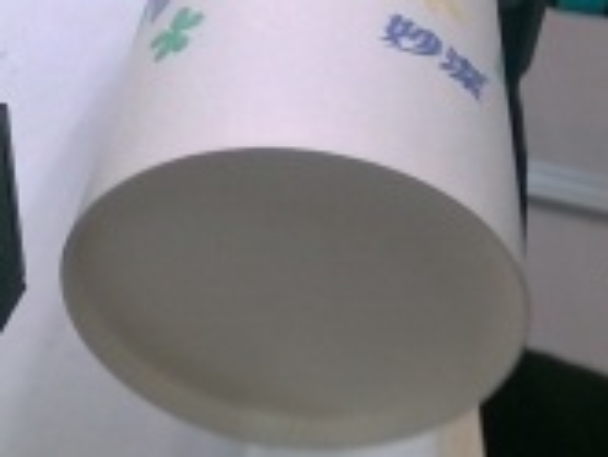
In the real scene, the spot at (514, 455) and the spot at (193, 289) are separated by 11 in, point to point.
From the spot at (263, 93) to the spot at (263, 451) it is 6 in.
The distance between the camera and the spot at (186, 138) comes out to 3 in.
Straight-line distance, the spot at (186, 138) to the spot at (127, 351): 1 in.
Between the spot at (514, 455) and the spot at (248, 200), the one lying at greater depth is the spot at (514, 455).
